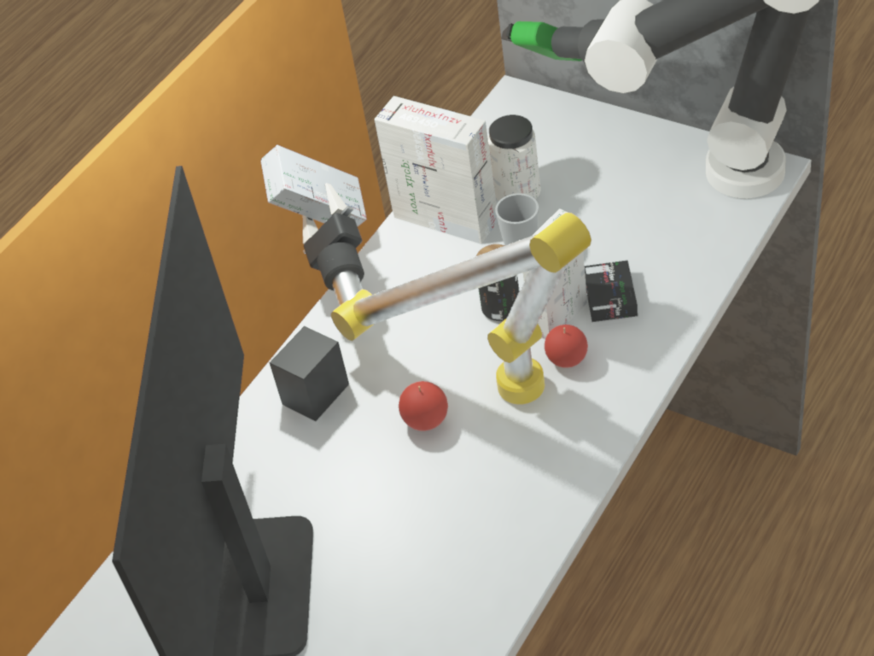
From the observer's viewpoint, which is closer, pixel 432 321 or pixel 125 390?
pixel 432 321

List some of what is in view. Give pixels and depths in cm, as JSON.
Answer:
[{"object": "monitor", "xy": [201, 480], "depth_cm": 183.3}, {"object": "cup", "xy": [517, 217], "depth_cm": 238.7}]

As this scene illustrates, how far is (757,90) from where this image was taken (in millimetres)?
2294

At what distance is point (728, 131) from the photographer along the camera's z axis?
2.357 meters

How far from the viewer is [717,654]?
2.805 meters

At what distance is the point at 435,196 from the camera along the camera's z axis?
2.411m

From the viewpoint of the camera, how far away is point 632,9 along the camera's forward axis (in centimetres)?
224.8

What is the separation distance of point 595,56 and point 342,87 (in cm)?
80.2

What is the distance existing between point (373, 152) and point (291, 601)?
6.579 feet

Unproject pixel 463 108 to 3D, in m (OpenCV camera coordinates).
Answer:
(0.069, -0.561, 3.931)

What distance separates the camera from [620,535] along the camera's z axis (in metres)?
3.005

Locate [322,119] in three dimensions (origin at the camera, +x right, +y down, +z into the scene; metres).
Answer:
(-0.217, -0.395, 2.899)

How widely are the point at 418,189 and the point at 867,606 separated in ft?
3.865

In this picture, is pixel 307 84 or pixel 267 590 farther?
pixel 307 84

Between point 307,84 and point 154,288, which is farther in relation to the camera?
point 307,84

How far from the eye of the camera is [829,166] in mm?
3624

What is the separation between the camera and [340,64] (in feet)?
9.502

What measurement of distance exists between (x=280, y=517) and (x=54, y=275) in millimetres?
569
